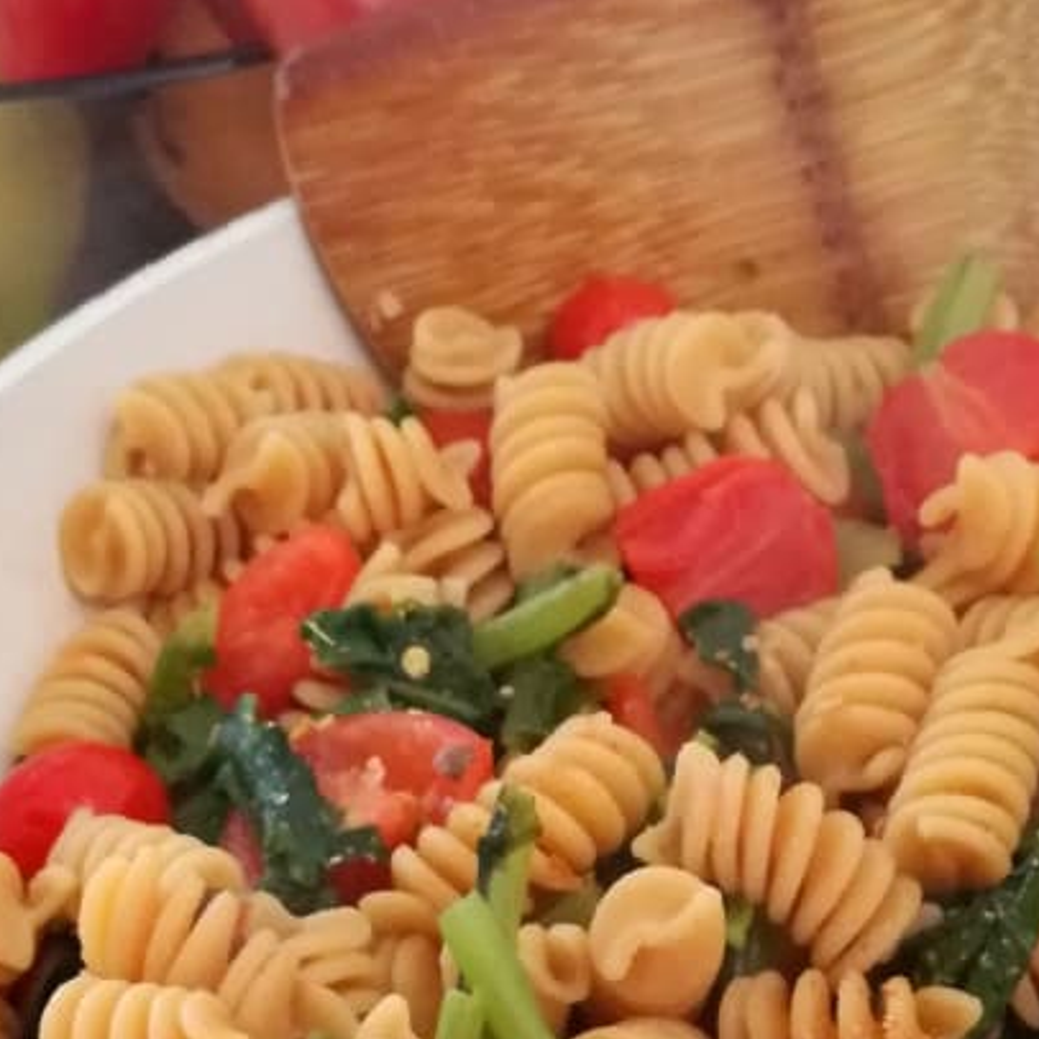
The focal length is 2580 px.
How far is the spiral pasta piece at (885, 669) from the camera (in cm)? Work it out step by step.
Opposite edges: (916, 581), (824, 791)
Actual span ≈ 2.8 cm
Span in the image = √((916 − 824)² + (791 − 581)²) = 229 px
Depth = focal length × actual span / span in the image = 2580 × 2.8 / 229 = 31.5 cm
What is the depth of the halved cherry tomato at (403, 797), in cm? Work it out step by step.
Opposite edges: (294, 746), (492, 748)
Actual span ≈ 2.4 cm
Span in the image = √((492 − 294)² + (748 − 746)²) = 198 px
Depth = focal length × actual span / span in the image = 2580 × 2.4 / 198 = 31.3 cm
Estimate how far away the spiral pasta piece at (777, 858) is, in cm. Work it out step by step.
Opposite edges: (669, 783), (909, 933)
Actual span ≈ 3.2 cm
Span in the image = √((909 − 669)² + (933 − 783)²) = 283 px
Depth = focal length × actual span / span in the image = 2580 × 3.2 / 283 = 29.2 cm
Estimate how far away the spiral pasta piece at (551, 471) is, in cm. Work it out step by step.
Opposite edges: (543, 363), (561, 565)
Actual span ≈ 2.7 cm
Span in the image = √((561 − 543)² + (565 − 363)²) = 203 px
Depth = focal length × actual span / span in the image = 2580 × 2.7 / 203 = 34.3 cm
